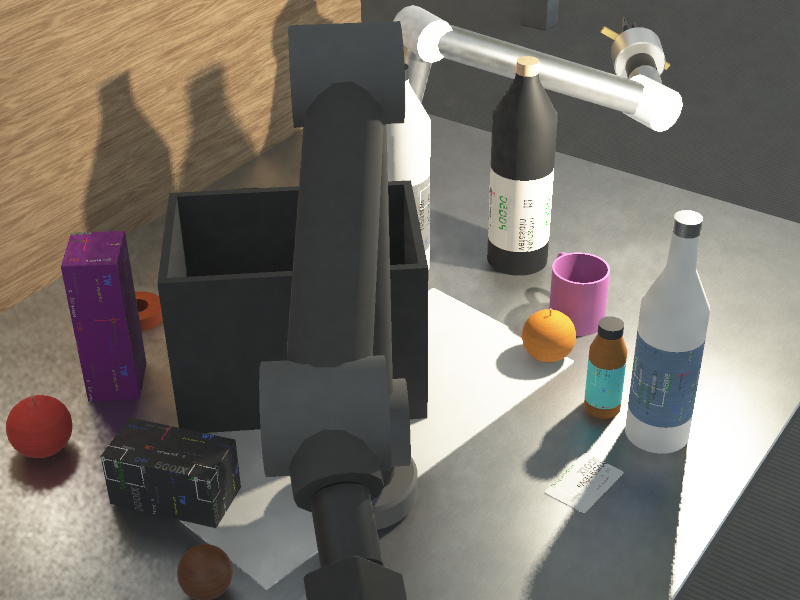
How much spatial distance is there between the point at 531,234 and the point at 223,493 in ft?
1.999

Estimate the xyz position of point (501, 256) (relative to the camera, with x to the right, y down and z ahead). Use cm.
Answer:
(14.5, -6.2, 173.4)

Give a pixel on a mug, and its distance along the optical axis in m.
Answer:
(580, 296), 1.586 m

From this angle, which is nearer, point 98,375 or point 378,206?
point 378,206

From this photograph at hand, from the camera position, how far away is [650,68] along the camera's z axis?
1881 mm

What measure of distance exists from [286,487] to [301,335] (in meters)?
0.435

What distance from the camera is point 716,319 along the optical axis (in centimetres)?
165.0

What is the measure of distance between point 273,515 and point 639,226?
79.2 cm

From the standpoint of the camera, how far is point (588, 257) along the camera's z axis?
1634 millimetres

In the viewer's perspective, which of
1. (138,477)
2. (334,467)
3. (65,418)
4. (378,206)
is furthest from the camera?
(65,418)

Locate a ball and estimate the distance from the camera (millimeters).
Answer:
(204,572), 1222 millimeters

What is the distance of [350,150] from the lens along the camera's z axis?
3.460 feet

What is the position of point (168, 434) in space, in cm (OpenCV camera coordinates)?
(-25.8, 15.0, 135.3)

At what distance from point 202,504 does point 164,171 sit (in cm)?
70.2

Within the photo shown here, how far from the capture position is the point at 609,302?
1686 mm

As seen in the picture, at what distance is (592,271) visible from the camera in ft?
5.388

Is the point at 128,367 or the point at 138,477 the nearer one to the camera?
the point at 138,477

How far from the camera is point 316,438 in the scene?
95.2 centimetres

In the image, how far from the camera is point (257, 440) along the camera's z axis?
1.454 m
